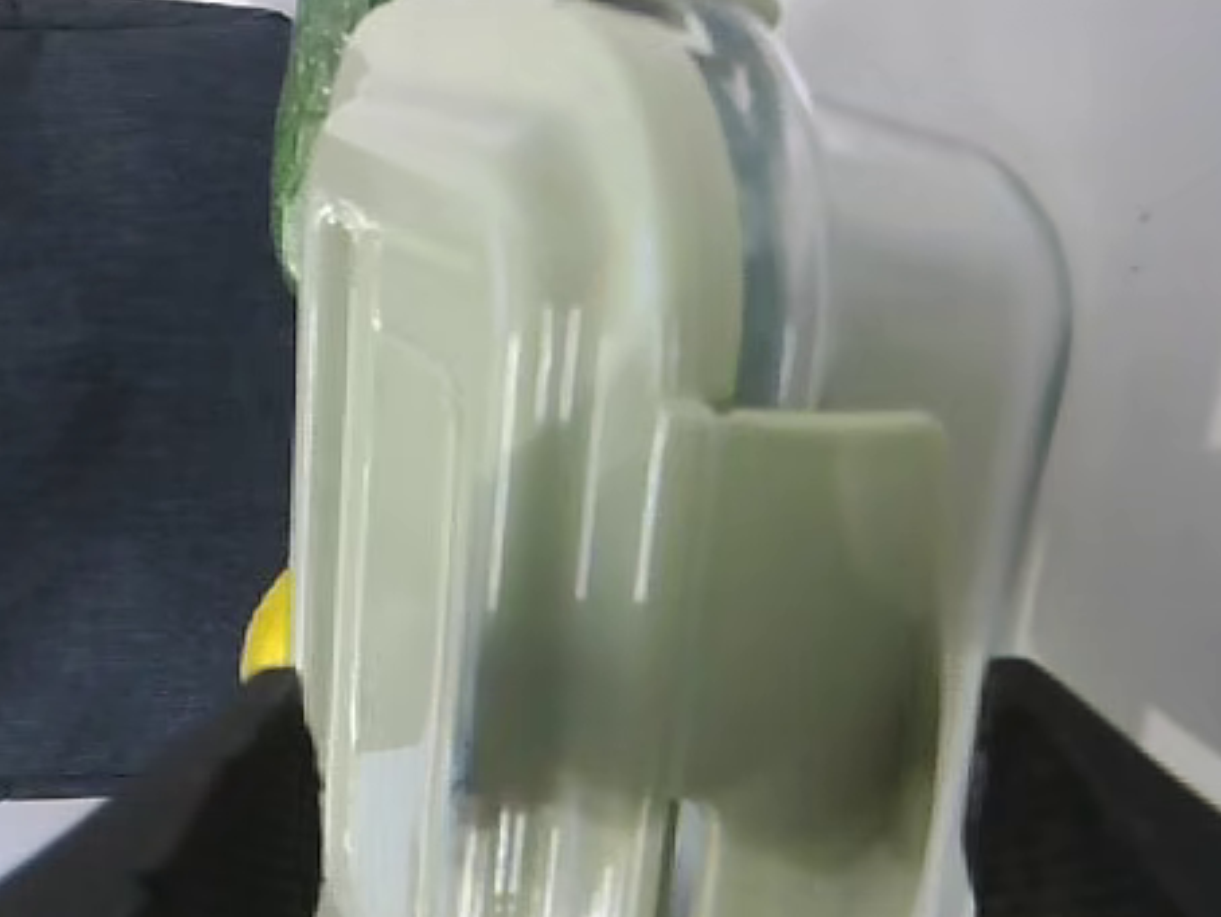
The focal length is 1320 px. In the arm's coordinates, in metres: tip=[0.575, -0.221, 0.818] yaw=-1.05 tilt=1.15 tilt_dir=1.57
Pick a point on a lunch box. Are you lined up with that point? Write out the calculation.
Lunch box: pixel (590, 635)
Going straight down, the gripper lands at: (633, 752)
Gap right in the picture ≈ 0.010 m (as if seen from straight overhead; perspective puts the point's pixel left of the landing spot)
Gap up in the picture ≈ 0.011 m
Picture right, in the arm's axes = (cos(yaw), sin(yaw)) = (cos(-1.05), sin(-1.05)) = (0.498, -0.867)
Picture up, in the arm's axes = (-sin(yaw), cos(yaw)) = (0.867, 0.498)
Move = gap right × picture right + gap up × picture up = 0.010 × (0.498, -0.867) + 0.011 × (0.867, 0.498) = (0.015, -0.003) m
Target = tip + move = (0.575, -0.221) + (0.015, -0.003) = (0.590, -0.224) m
Length of the move = √(0.015² + (-0.003)²) = 0.015 m
Lined up (within 0.02 m)? 0.015 < 0.02, so yes
